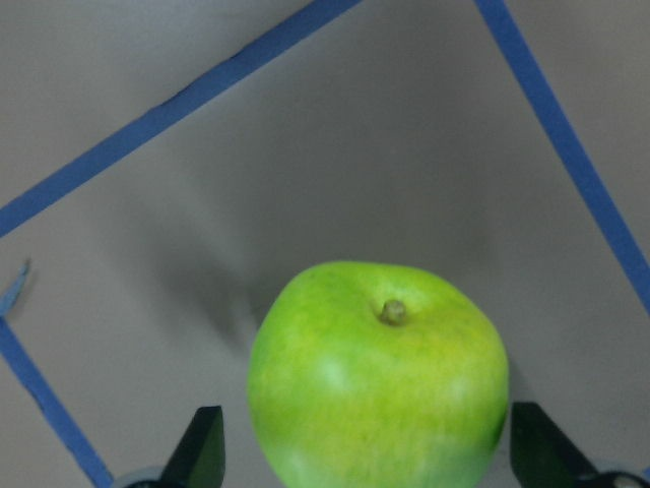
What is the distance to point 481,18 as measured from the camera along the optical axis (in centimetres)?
18.8

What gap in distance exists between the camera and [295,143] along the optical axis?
0.638ft

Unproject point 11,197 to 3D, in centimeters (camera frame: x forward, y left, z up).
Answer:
(19.6, 13.2, 2.0)

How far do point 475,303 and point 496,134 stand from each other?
0.233ft

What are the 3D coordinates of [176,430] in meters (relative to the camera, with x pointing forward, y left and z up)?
(0.211, 0.068, -0.083)

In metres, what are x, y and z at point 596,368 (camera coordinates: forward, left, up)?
(0.206, -0.118, -0.054)

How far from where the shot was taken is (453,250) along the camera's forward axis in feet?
0.65

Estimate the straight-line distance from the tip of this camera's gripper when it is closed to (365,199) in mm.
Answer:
85

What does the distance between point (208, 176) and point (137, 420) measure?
0.370ft

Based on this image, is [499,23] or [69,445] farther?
[69,445]

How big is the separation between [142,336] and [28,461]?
0.259ft

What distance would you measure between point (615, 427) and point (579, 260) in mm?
79

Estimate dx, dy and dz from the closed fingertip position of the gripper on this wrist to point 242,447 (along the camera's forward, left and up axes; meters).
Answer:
(0.053, 0.051, -0.034)

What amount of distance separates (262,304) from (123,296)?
0.197 ft

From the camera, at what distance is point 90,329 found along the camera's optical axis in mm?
204

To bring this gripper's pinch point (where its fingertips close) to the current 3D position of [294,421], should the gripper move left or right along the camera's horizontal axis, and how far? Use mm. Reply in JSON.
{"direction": "left", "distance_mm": 23}

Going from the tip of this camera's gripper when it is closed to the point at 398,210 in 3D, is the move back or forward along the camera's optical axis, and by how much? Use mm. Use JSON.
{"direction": "forward", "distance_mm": 37}

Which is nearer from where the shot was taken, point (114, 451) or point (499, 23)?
point (499, 23)

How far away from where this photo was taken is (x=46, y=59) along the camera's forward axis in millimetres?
190

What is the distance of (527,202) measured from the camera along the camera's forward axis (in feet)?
0.64

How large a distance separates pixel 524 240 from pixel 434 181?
0.05 metres

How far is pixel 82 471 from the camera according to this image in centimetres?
21.1

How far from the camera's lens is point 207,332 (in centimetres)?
20.5

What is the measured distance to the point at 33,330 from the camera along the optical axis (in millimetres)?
204
